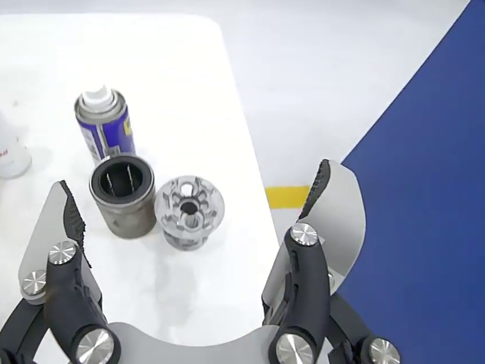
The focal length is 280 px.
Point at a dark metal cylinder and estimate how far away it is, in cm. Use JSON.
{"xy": [123, 202], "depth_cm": 20.9}
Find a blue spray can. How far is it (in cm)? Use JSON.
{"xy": [105, 120], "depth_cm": 22.5}
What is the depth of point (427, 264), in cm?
52.7
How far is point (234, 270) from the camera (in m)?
0.256
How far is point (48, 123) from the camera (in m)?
0.343
